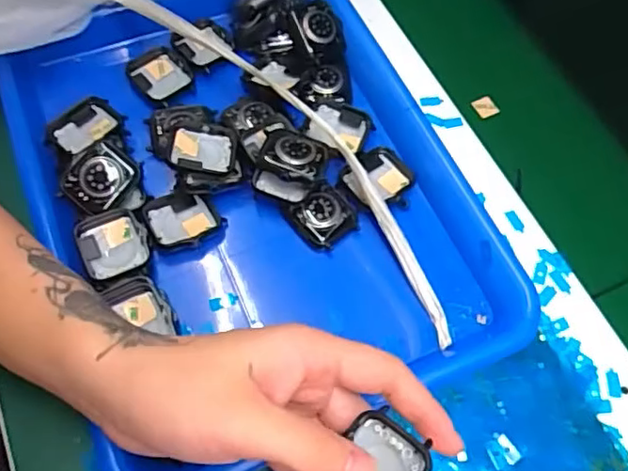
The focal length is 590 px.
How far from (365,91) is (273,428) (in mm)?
269

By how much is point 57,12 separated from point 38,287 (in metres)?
0.221

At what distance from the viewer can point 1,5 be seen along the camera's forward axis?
36.7 centimetres

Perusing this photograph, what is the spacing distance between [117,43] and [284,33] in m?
0.120

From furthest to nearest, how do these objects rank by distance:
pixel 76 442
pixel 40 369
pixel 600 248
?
pixel 600 248 > pixel 76 442 > pixel 40 369

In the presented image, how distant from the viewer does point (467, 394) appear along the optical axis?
1.111 ft

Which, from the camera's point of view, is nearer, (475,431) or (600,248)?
(475,431)

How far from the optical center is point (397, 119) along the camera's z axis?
399mm

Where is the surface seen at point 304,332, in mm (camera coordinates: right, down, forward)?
(-4, 41, 254)

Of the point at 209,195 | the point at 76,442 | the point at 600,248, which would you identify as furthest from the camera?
the point at 600,248

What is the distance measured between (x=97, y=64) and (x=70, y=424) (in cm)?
25.2

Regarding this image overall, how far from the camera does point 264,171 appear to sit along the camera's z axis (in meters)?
0.372

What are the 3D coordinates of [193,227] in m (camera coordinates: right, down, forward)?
(-0.076, -0.005, 0.371)

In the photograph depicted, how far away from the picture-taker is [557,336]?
1.180ft

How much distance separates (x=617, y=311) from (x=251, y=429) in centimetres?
25.8

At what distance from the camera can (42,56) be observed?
16.14 inches

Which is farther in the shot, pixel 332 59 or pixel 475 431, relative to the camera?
pixel 332 59

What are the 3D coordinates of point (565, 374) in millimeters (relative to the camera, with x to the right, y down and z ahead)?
(146, 81, 348)

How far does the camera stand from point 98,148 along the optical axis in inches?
14.18

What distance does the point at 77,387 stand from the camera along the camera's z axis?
254mm

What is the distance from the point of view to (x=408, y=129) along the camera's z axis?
0.395m

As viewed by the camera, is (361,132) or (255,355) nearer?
(255,355)

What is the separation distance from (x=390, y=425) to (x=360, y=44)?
0.907ft
